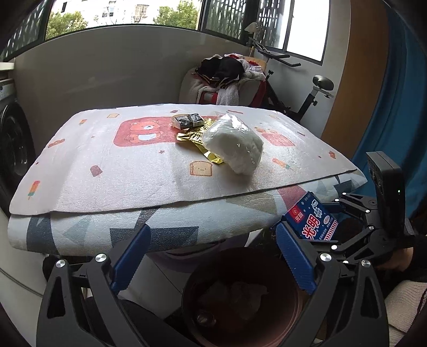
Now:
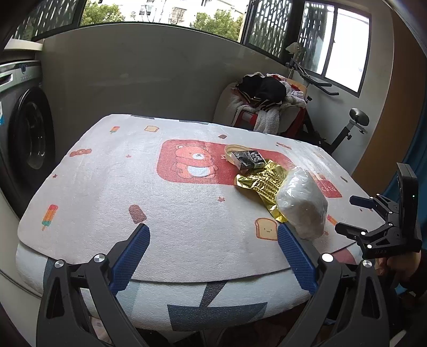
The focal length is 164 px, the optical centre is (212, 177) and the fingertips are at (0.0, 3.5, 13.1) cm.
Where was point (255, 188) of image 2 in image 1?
[192, 139]
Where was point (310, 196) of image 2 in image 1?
[232, 130]
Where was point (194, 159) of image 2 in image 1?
[145, 129]
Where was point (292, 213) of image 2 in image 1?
[215, 146]
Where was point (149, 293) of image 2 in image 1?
[98, 221]
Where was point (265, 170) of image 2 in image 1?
[204, 126]
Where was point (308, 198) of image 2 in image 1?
[228, 132]
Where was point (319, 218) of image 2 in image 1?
[246, 149]
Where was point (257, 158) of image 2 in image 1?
[197, 119]
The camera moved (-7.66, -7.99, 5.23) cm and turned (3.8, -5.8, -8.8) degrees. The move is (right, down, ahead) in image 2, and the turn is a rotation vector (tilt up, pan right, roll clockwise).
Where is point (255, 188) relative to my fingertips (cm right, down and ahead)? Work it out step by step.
In image 1: (192, 139)
Lens distortion: small
With the camera's turn undone = (192, 139) rotated by (-3.8, 5.8, 8.8) degrees = (214, 149)
Parallax in x = 214 - 255 = -41 px
Pixels from centre = 214 - 212 = 2 px
Depth = (focal length * move right - pixels from centre * move ahead) / parallax = (164 * (-7.66) - 2 * 5.23) / (-41) = (-1256.24 - 10.46) / (-41) = -1266.7 / (-41) = 30.9 cm
Right of the camera ~ 8.4 cm
Down from the camera ~ 2.1 cm
From the fingertips = (right, down, depth) - fingertips = (8.4, 2.1, 30.9) - (0.0, 3.5, 13.1) = (8.4, -1.4, 17.8) cm
Between the fingers? no
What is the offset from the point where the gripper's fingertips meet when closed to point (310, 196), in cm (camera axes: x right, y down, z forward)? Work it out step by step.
In image 1: (232, 130)
Lens distortion: too large to triangulate
Depth by eye ~ 21.4 cm
Right of the camera ~ 14.8 cm
Down from the camera ~ 2.8 cm
From the fingertips = (right, down, depth) - fingertips = (14.8, 2.8, 21.4) - (0.0, 3.5, 13.1) = (14.8, -0.7, 8.3) cm
Between the fingers? no
